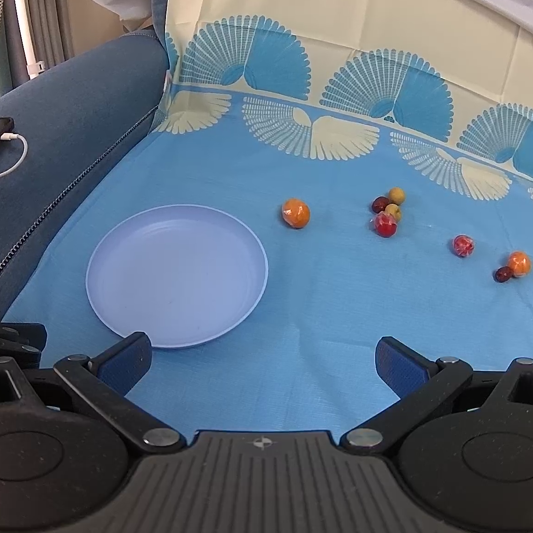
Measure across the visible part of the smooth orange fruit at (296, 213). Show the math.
Physical size ≈ 4.2 cm
Edge pixels: (285, 202), (307, 224)
Apparent size = √((307 - 285)² + (224 - 202)²) = 31 px
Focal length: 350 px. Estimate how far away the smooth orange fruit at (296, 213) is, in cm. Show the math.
Distance = focal length · physical size / apparent size = 350 · 4.2 / 31 = 47.4 cm
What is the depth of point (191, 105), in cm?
65.6
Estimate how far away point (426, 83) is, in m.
0.571
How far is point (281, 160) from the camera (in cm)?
56.4
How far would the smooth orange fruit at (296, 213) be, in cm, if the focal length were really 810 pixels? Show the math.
Distance = focal length · physical size / apparent size = 810 · 4.2 / 31 = 109.7 cm
